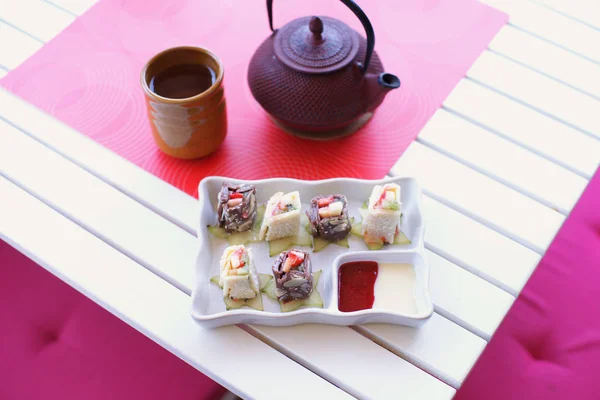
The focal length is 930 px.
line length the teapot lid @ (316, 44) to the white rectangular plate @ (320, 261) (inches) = 8.7
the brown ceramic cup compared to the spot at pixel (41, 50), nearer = brown ceramic cup
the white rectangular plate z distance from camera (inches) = 35.6
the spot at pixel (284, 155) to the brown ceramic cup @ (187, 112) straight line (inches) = 5.0
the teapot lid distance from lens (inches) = 37.0
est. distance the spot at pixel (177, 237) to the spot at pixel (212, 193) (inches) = 2.2
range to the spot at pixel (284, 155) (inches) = 39.4
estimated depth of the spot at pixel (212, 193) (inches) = 36.7
